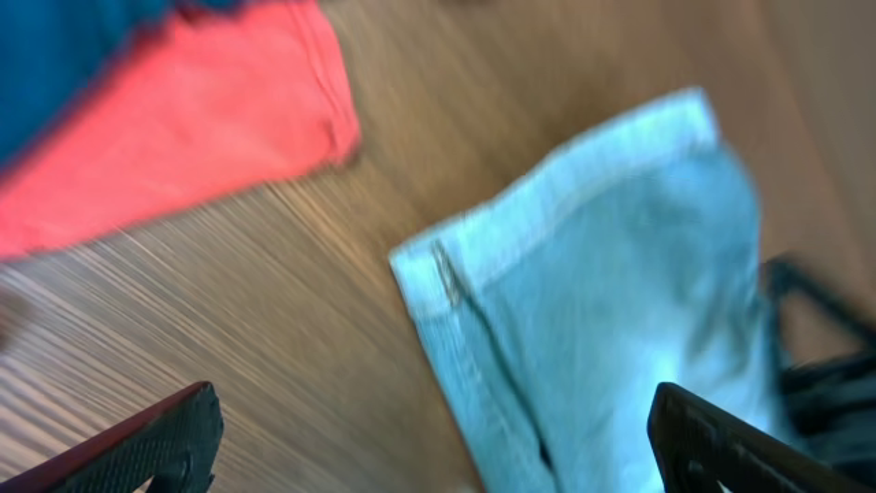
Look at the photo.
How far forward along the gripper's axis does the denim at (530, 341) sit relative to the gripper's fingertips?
127 millimeters
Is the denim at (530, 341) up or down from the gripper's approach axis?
Down
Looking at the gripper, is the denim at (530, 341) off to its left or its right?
Right
